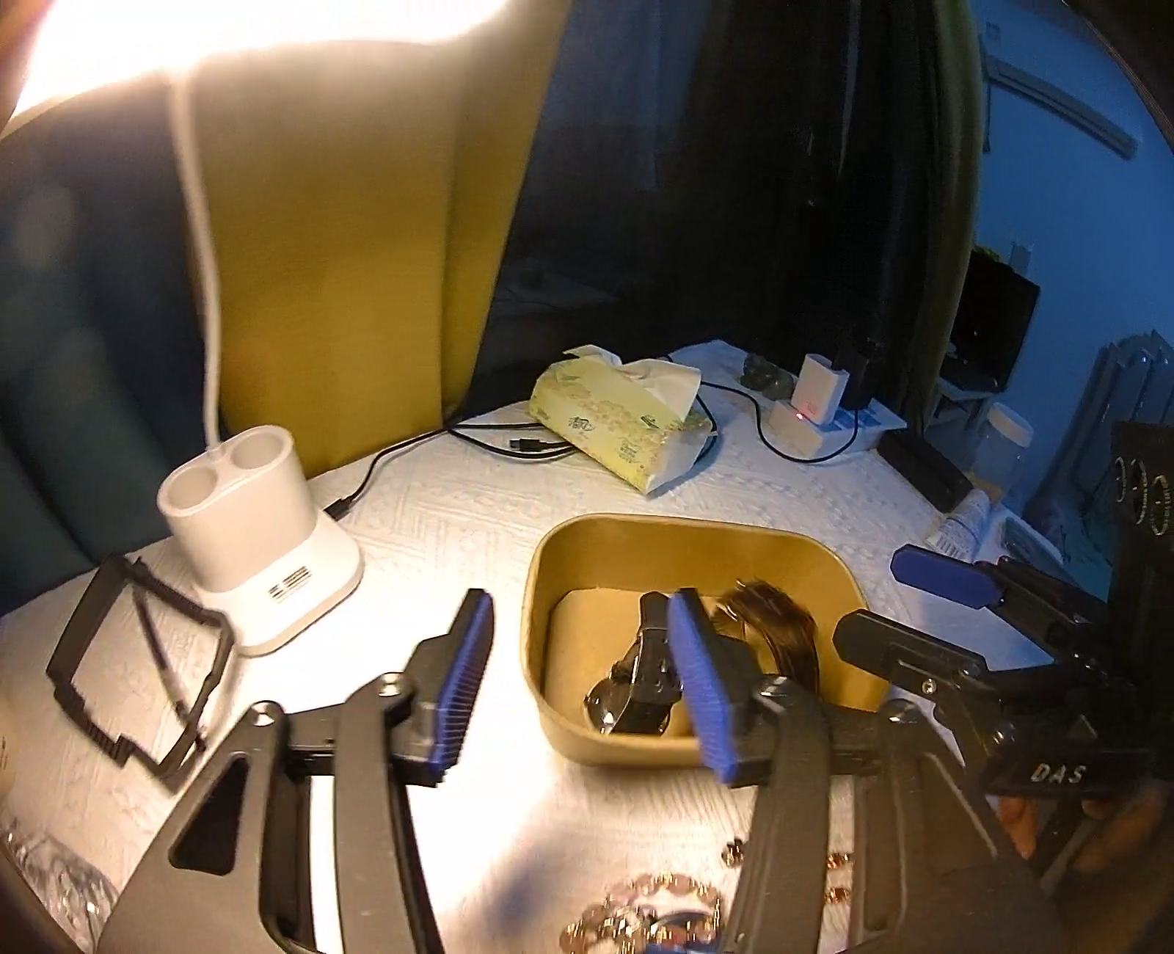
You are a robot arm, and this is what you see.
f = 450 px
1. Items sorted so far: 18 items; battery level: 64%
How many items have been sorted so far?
18 items
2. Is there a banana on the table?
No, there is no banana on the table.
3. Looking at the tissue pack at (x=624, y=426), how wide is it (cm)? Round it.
A gripper closing on the tissue pack at (x=624, y=426) needs an opening of about 9 cm.
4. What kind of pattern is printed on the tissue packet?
It has a floral pattern on a yellow-green background.
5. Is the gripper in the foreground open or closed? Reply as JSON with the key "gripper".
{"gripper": "open"}
